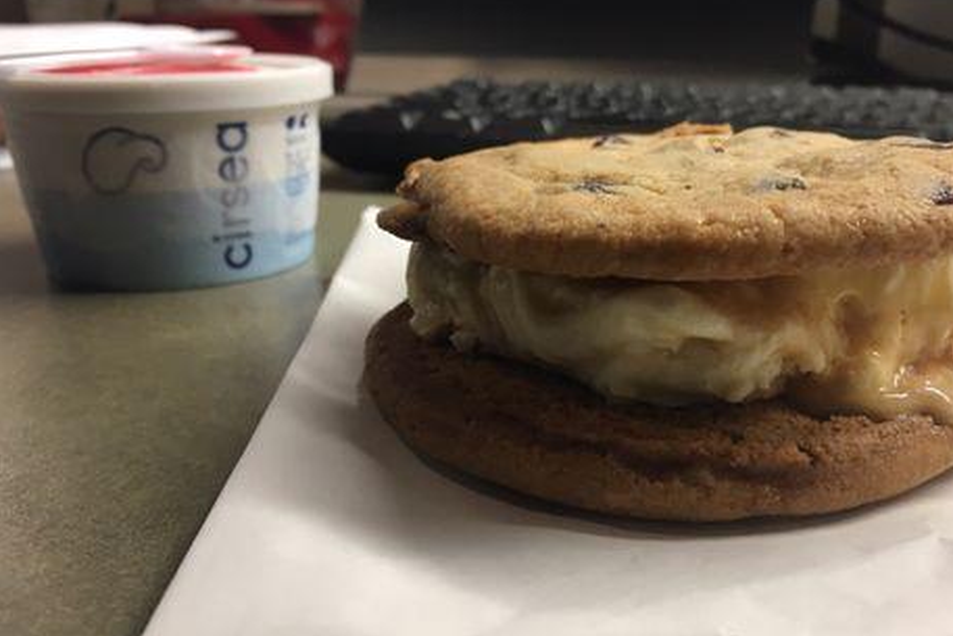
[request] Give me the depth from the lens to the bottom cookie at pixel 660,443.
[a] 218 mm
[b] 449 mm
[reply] [a]
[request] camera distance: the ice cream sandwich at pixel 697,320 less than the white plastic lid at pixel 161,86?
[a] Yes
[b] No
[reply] [a]
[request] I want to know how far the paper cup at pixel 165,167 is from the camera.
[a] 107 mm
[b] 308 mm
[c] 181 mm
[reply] [b]
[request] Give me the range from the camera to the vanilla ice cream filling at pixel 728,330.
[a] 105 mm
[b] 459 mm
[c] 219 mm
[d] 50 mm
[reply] [c]
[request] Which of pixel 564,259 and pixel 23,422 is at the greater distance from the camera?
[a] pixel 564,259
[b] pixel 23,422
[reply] [b]
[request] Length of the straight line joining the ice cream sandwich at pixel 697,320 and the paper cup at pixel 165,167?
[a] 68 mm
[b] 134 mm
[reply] [b]
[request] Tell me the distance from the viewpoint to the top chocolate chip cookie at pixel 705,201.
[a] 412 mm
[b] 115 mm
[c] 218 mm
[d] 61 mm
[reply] [c]
